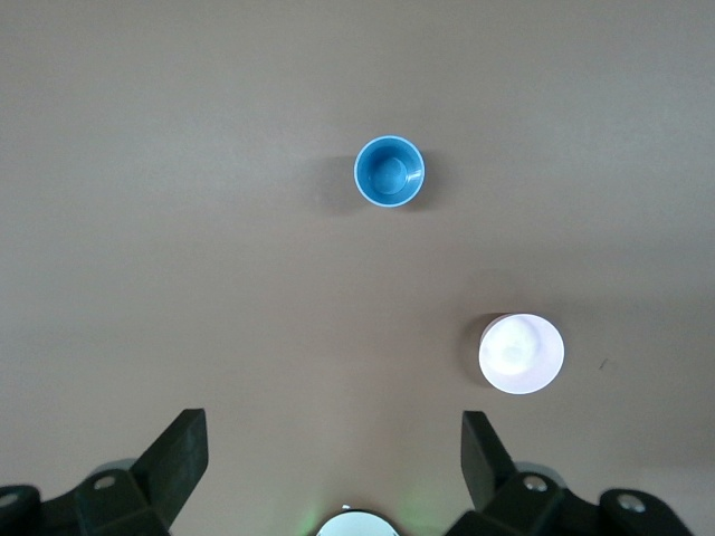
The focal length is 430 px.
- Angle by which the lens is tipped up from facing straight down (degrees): 9
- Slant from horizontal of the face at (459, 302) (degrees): 0
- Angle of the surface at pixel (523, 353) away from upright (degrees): 85
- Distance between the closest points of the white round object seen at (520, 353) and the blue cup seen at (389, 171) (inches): 9
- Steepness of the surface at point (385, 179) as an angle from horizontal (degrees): 4
